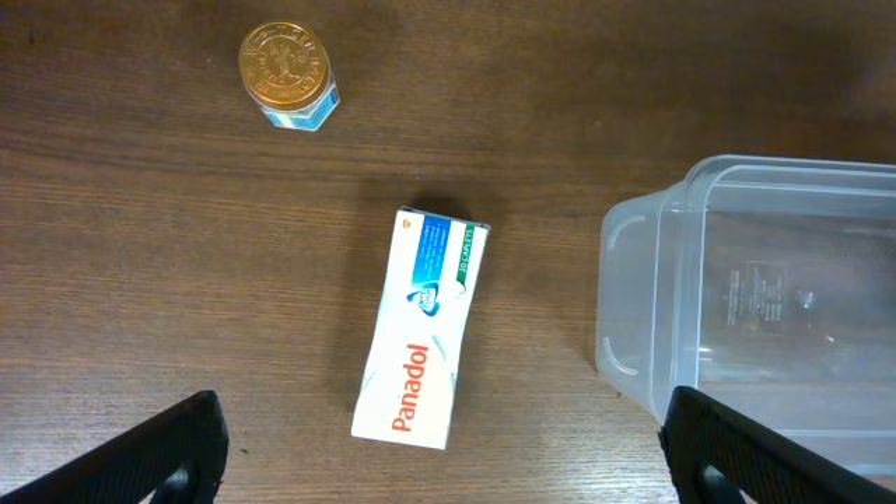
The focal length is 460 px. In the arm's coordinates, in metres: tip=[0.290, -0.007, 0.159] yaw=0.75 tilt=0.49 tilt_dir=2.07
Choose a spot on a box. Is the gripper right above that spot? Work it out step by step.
Box: pixel (406, 399)
Where the gripper would land: (412, 323)
Offset right in the picture ~ -0.003 m
Offset up in the picture ~ -0.040 m
Picture right, in the arm's axes = (cos(yaw), sin(yaw)) = (cos(0.75), sin(0.75)) = (0.732, 0.682)
Picture up, in the arm's axes = (-sin(yaw), cos(yaw)) = (-0.682, 0.732)
Move = offset right * picture right + offset up * picture up = -0.003 * (0.732, 0.682) + (-0.040) * (-0.682, 0.732) = (0.025, -0.031) m
Target = tip + move = (0.290, -0.007) + (0.025, -0.031) = (0.315, -0.038) m
Length of the move = sqrt(0.025**2 + (-0.031)**2) = 0.040 m
Lined up (within 0.02 m)? 0.040 >= 0.02, so no
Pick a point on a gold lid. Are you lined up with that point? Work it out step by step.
Gold lid: pixel (284, 63)
Where the gripper would land: (412, 323)
Offset right in the picture ~ -0.060 m
Offset up in the picture ~ 0.122 m
Picture right, in the arm's axes = (cos(yaw), sin(yaw)) = (cos(0.75), sin(0.75)) = (0.732, 0.682)
Picture up, in the arm's axes = (-sin(yaw), cos(yaw)) = (-0.682, 0.732)
Move = offset right * picture right + offset up * picture up = -0.060 * (0.732, 0.682) + 0.122 * (-0.682, 0.732) = (-0.127, 0.048) m
Target = tip + move = (0.290, -0.007) + (-0.127, 0.048) = (0.163, 0.041) m
Length of the move = sqrt((-0.127)**2 + 0.048**2) = 0.136 m
Lined up (within 0.02 m)? 0.136 >= 0.02, so no
